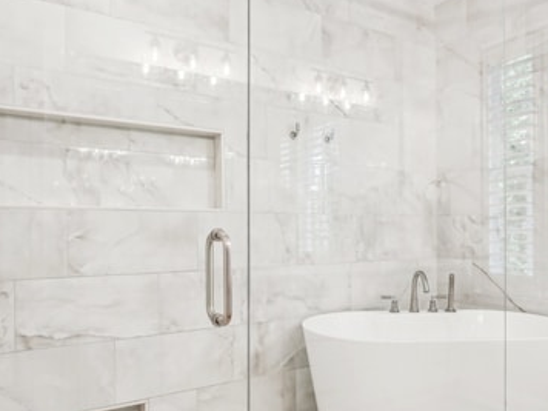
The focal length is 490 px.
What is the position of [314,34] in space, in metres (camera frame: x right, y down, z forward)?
(0.17, -0.71, 2.10)

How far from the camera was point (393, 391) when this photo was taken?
210 cm

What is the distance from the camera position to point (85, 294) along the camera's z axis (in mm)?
2020

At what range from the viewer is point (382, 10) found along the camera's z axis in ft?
7.84

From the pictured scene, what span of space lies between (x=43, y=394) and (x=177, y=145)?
111 cm

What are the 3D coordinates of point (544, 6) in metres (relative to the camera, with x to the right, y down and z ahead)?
(1.32, -0.96, 2.41)

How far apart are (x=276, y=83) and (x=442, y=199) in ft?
3.40

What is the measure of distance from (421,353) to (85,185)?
1572mm

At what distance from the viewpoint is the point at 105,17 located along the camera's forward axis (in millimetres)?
2111

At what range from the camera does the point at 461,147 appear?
241 cm

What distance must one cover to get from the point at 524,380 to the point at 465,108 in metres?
1.31

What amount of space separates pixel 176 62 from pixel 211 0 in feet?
0.96

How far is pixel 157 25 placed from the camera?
2169 mm

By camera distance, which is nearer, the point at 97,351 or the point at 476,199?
the point at 97,351

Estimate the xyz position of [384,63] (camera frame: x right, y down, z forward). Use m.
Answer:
(0.52, -0.66, 2.32)

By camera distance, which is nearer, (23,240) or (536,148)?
(23,240)

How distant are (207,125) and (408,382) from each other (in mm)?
1421

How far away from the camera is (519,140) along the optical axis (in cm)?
234

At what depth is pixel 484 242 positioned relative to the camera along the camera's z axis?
2329 millimetres

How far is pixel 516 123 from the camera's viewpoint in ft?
7.70

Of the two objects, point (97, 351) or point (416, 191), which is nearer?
point (97, 351)
